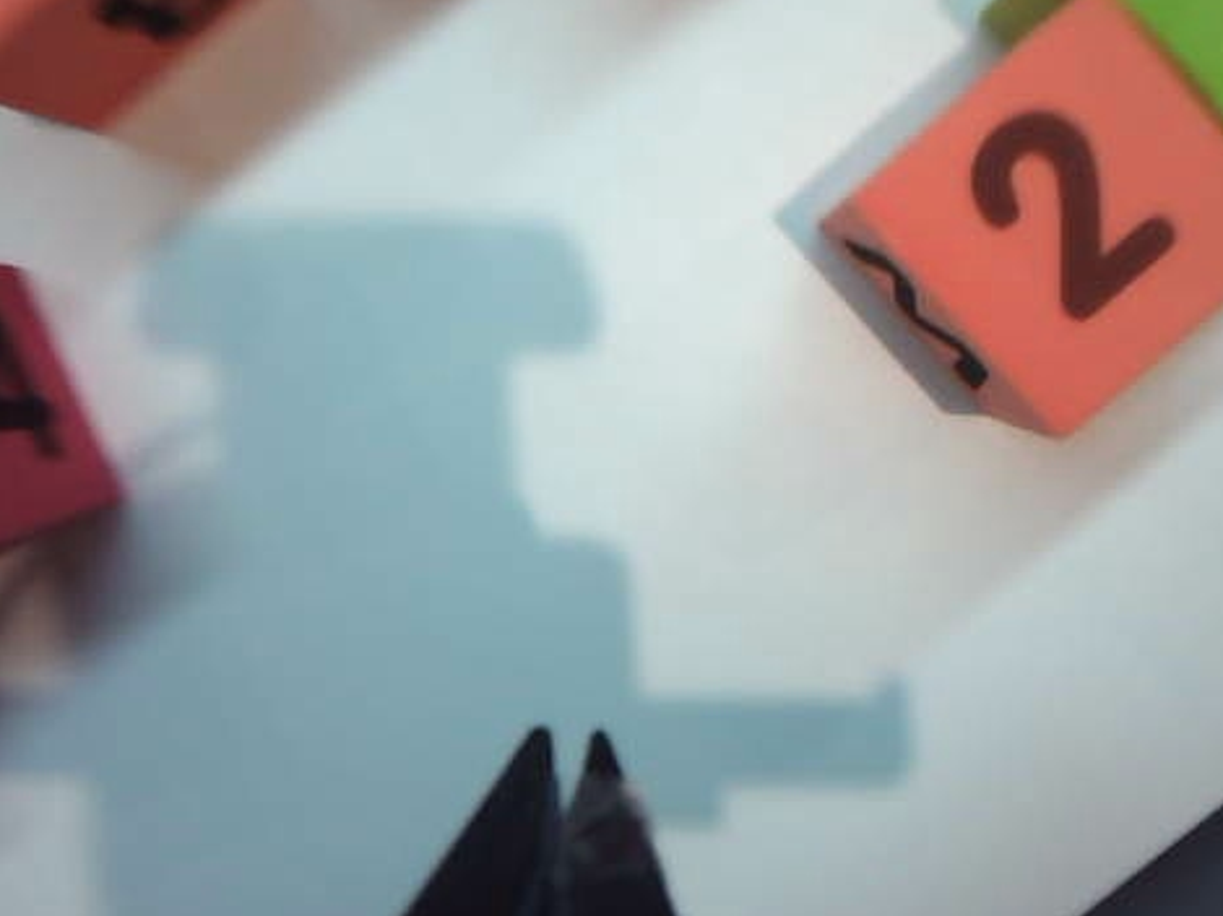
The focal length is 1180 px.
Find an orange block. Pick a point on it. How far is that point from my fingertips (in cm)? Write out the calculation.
Where the fingertips would meet: pixel (564, 778), depth ≈ 9.5 cm
Orange block: pixel (1078, 212), depth ≈ 17.9 cm
Forward = object depth - fingertip depth = 17.9 - 9.5 = 8.4 cm
Right of the fingertips ≈ 6.9 cm
Down from the fingertips ≈ -5.2 cm
Distance = √(forward² + right² + down²) = √(8.4² + 6.9² + (-5.2)²) = 12.1 cm
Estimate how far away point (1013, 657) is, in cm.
23.2
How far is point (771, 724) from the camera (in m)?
0.234
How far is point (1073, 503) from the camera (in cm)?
23.2
